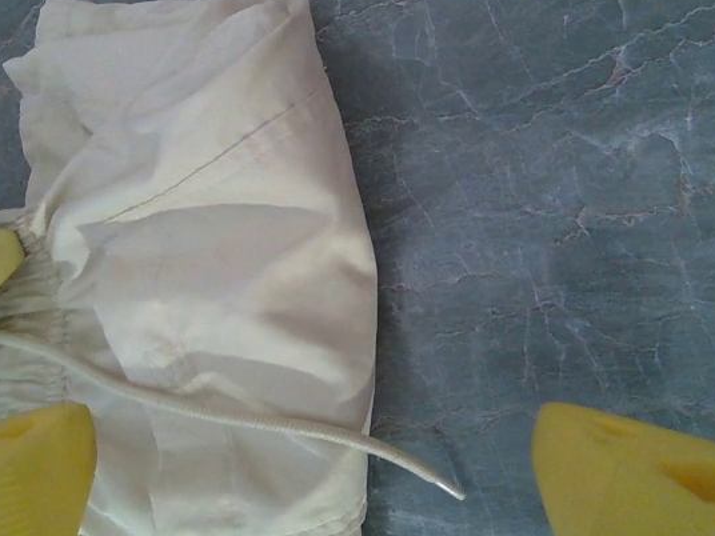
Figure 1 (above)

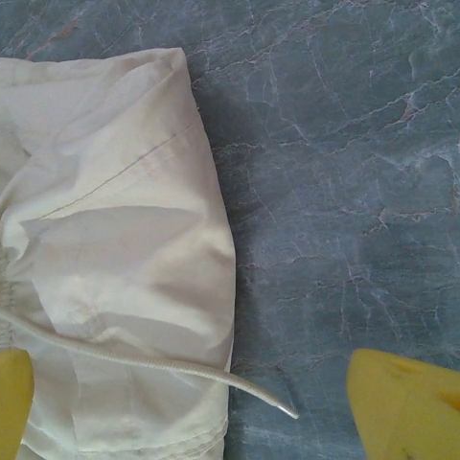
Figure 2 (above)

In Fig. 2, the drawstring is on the left.
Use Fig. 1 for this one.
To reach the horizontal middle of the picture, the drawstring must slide right.
